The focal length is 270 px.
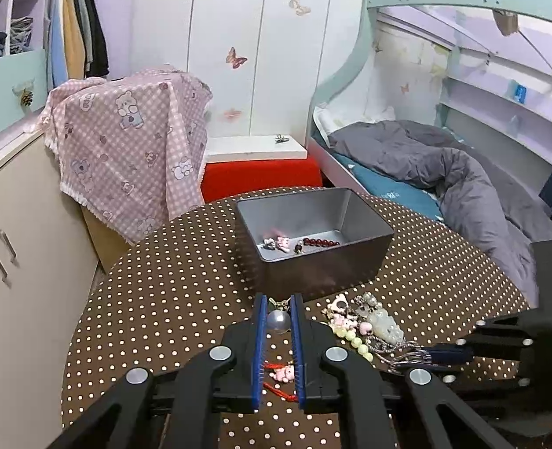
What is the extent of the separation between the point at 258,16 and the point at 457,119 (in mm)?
1653

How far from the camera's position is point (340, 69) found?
1500 mm

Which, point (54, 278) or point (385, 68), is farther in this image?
point (385, 68)

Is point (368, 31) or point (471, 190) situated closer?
point (471, 190)

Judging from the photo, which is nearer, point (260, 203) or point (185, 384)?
point (185, 384)

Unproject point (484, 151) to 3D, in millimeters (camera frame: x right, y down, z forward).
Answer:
(1503, -545, 1486)

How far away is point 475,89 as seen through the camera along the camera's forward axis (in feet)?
4.595

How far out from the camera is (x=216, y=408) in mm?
56

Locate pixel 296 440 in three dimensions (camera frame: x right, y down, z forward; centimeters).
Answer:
(1.4, 15.3, 14.8)

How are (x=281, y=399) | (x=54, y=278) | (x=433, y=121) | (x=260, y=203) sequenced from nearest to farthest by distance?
(x=281, y=399) < (x=260, y=203) < (x=54, y=278) < (x=433, y=121)

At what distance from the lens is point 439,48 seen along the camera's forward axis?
4.880ft

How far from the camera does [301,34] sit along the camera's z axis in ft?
4.345

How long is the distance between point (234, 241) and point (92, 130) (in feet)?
2.545

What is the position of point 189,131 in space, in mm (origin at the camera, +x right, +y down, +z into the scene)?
(-388, -418, 1130)

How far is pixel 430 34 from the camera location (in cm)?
138.7

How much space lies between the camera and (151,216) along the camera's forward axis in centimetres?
93.3

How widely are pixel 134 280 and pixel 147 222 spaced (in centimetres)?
76.2

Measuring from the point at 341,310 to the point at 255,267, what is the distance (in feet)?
0.306

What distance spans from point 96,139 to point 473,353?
41.37 inches

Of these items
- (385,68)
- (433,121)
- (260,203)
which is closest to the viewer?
(260,203)

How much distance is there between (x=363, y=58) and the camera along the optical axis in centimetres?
146.1

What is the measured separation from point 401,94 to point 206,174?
1494mm

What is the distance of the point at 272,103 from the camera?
5.122 feet
